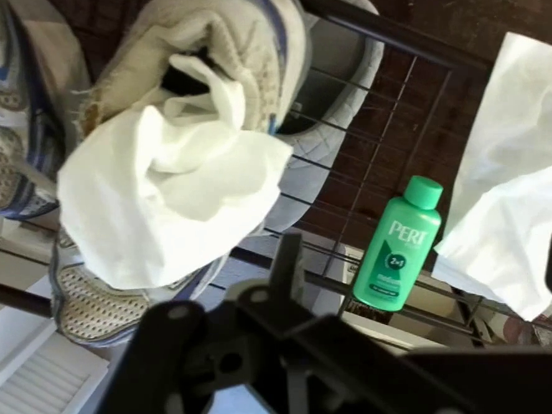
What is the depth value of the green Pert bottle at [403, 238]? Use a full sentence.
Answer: Measured from the camera, the green Pert bottle at [403, 238] is 309 millimetres away.
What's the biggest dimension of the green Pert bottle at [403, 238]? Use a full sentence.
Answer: From one end to the other, the green Pert bottle at [403, 238] is roughly 99 millimetres.
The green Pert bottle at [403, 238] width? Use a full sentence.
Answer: The width across the green Pert bottle at [403, 238] works out to 39 millimetres.
